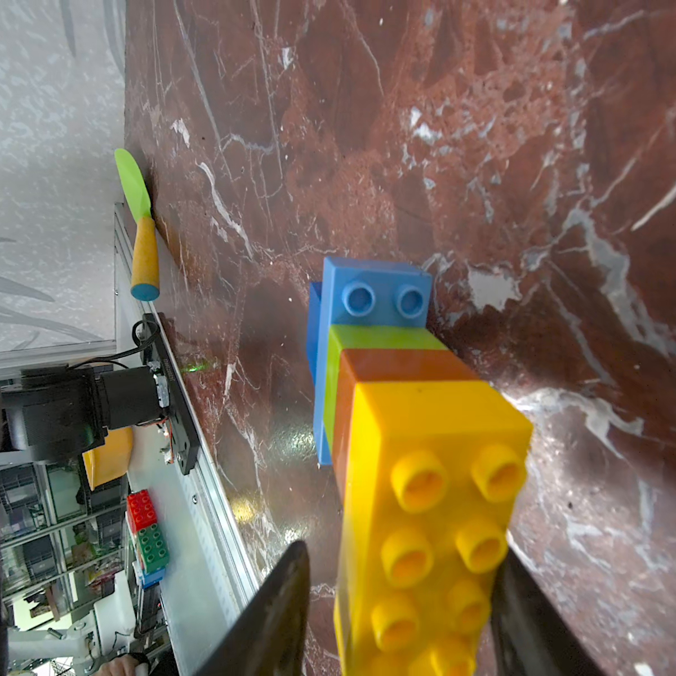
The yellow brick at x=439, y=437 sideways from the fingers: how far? Right: 7 mm
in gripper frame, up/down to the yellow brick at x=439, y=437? Up: 42 mm
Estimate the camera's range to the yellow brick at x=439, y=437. 69 mm
